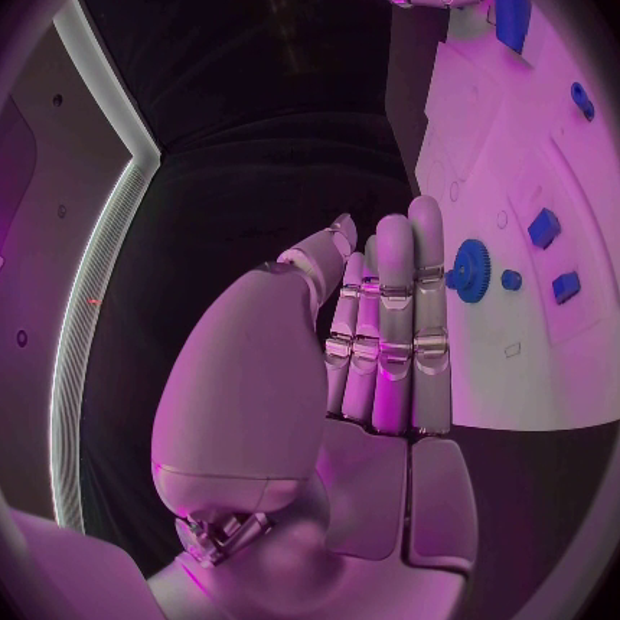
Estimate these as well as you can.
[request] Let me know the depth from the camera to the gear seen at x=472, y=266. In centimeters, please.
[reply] Roughly 17.6 centimeters.
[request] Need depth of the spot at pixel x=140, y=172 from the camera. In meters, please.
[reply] Roughly 0.985 meters.
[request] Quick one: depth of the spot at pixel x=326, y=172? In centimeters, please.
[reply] Roughly 77.1 centimeters.
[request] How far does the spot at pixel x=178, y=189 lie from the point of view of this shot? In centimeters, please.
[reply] Roughly 92.4 centimeters.
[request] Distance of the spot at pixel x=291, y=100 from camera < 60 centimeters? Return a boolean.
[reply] False
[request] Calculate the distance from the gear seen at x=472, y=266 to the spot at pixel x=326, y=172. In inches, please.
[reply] Roughly 29.5 inches.
